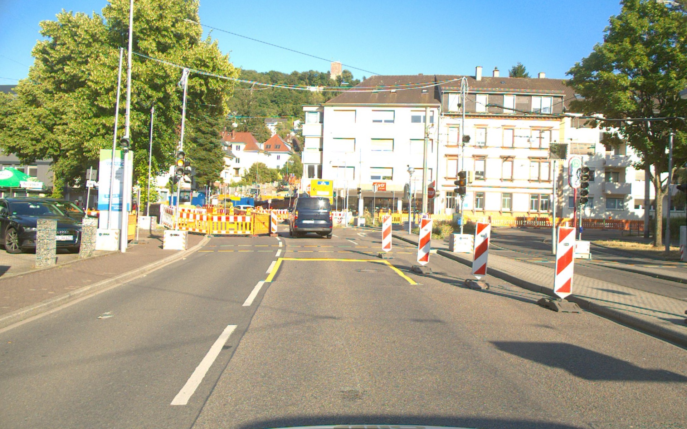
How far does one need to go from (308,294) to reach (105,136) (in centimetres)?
2139

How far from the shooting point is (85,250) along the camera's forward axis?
15095mm

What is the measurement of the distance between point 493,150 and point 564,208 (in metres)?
9.62

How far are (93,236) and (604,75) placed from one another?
21.5m

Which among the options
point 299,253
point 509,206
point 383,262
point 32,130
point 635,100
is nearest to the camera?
point 383,262

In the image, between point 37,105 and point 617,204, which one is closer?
point 37,105

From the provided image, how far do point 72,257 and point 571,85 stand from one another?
79.3 feet

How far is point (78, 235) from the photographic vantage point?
15.9m

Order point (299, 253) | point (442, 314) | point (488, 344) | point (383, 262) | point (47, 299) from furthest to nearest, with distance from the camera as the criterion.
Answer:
point (299, 253)
point (383, 262)
point (47, 299)
point (442, 314)
point (488, 344)

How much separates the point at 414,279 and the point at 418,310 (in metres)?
3.77

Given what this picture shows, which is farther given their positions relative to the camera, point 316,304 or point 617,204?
point 617,204

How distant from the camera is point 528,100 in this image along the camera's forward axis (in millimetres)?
62212

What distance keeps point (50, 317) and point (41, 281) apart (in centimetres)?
344

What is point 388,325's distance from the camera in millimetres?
7635

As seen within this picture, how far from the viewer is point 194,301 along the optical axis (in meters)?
9.42

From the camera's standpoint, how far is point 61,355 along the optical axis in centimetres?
596

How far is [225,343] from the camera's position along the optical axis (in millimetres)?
6454

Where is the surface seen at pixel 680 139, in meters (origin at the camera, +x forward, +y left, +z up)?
(25.32, -14.54, 2.98)

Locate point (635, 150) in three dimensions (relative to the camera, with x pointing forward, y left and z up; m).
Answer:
(29.65, -14.68, 2.95)

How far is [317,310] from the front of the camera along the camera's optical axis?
866 cm

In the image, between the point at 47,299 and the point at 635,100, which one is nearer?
the point at 47,299

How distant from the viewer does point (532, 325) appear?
7.84m

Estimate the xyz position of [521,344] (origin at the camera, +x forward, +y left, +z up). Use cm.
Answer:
(675, -201, -148)
